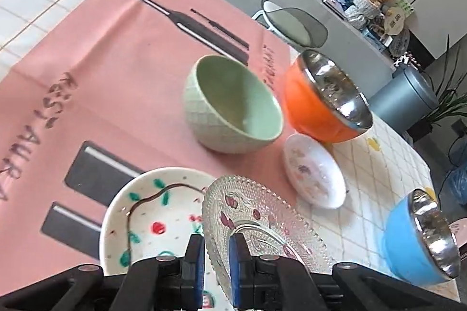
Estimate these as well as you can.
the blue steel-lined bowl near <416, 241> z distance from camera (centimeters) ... 34
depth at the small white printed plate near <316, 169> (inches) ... 16
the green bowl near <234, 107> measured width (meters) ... 0.09
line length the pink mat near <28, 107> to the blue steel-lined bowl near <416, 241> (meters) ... 0.39
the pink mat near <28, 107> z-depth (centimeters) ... 23
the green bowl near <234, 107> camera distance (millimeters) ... 347
